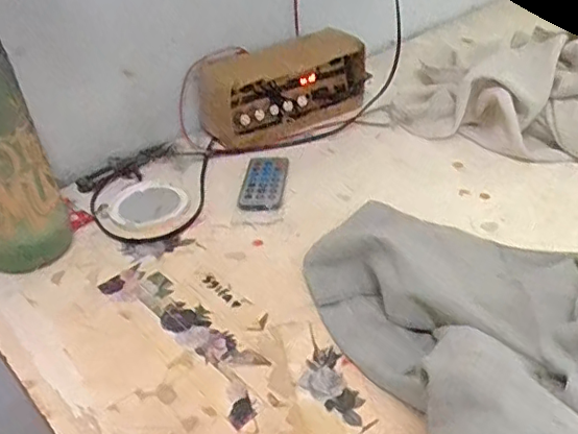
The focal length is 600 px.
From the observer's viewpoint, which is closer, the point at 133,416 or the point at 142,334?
the point at 133,416

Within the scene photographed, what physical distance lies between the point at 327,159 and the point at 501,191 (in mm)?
171

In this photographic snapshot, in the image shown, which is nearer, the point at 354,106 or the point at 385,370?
the point at 385,370

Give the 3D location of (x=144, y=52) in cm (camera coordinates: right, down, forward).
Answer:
(-14.8, -16.9, 62.0)

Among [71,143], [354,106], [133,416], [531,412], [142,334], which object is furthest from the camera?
[354,106]

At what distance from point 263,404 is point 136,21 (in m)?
0.415

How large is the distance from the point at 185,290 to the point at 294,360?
0.112 m

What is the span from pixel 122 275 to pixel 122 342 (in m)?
0.074

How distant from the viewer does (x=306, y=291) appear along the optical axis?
1.484 feet

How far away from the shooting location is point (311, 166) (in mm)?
597

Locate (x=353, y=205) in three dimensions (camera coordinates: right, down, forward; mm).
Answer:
(58, -11, 549)

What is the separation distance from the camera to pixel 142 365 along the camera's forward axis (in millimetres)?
411

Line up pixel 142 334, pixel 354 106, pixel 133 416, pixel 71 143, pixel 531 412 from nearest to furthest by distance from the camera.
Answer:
1. pixel 531 412
2. pixel 133 416
3. pixel 142 334
4. pixel 71 143
5. pixel 354 106

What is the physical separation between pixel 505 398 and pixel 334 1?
1.979 feet

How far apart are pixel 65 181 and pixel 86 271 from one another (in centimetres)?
12.9

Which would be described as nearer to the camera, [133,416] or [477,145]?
[133,416]

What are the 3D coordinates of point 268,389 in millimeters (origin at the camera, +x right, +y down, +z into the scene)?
(-13, 110, 385)

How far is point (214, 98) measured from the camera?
0.643 meters

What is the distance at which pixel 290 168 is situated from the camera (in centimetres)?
59.3

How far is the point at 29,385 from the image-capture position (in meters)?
0.406

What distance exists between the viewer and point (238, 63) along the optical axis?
0.654 meters

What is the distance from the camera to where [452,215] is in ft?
1.719

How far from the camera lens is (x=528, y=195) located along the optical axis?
1.778ft
